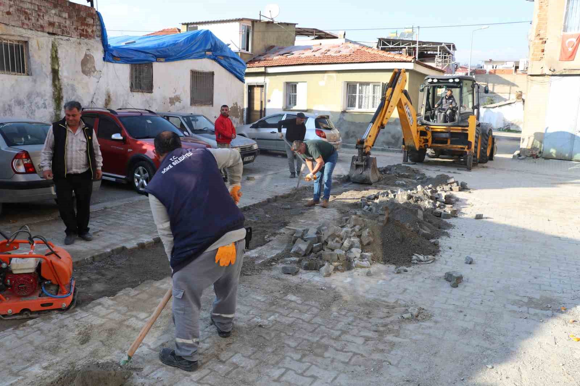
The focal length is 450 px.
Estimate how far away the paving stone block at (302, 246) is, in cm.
621.9
